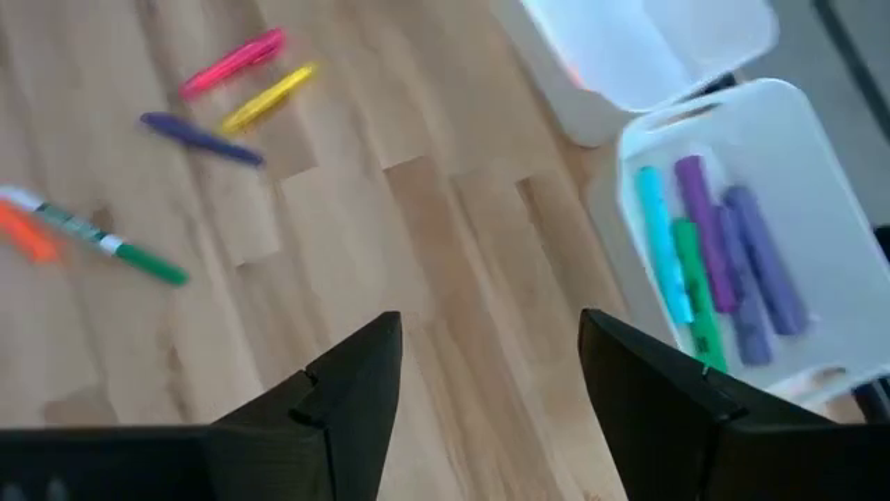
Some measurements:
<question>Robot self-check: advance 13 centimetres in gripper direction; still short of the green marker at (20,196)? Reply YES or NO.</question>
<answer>YES</answer>
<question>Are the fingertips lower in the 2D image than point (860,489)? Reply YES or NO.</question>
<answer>NO</answer>
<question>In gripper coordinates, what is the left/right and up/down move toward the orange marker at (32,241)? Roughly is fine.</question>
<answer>left by 29 centimetres and down by 4 centimetres</answer>
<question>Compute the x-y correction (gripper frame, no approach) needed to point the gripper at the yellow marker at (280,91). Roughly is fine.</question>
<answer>left by 14 centimetres and up by 5 centimetres</answer>
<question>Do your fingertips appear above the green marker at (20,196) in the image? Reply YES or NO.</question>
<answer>NO</answer>
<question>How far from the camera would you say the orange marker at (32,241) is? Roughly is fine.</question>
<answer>about 30 centimetres</answer>
